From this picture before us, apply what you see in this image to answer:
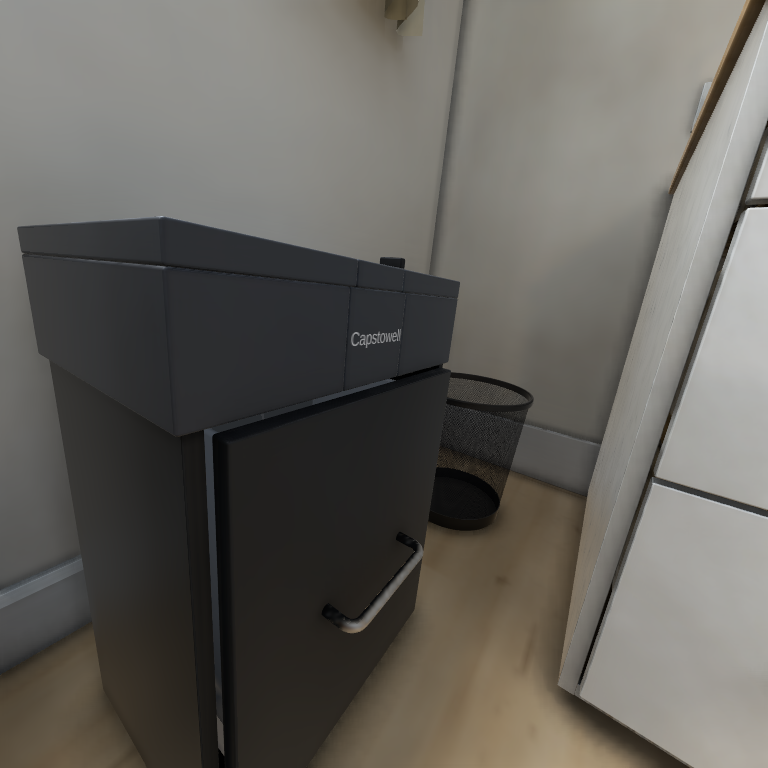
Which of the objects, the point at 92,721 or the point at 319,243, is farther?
the point at 319,243

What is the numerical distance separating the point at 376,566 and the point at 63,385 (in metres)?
0.329

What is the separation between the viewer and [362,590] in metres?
0.344

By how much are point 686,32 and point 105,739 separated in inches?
55.64

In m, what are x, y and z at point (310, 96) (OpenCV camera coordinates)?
(-0.124, -0.485, 0.570)

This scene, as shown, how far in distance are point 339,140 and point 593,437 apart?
0.897m

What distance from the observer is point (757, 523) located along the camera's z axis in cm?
27.5

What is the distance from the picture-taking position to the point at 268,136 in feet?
1.725

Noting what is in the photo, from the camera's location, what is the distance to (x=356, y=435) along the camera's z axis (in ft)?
0.890

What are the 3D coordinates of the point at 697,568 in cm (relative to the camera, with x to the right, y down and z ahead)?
(28.0, 16.5, 30.2)

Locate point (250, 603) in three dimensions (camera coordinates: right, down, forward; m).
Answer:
(-0.085, 0.139, 0.214)

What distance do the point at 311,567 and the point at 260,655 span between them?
6.1 cm

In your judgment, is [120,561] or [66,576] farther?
[66,576]

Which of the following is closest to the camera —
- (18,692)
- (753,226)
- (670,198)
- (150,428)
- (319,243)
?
(150,428)

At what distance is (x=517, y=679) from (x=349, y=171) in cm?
88.3

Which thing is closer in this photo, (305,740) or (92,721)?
(305,740)

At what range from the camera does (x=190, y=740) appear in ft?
0.794

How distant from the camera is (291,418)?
0.702 feet

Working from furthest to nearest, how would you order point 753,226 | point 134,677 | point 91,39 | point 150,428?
point 91,39, point 134,677, point 753,226, point 150,428

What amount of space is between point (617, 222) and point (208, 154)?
0.836m

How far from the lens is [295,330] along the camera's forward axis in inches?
8.32

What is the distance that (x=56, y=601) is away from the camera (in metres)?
0.421

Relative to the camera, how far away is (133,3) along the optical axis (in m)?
0.367
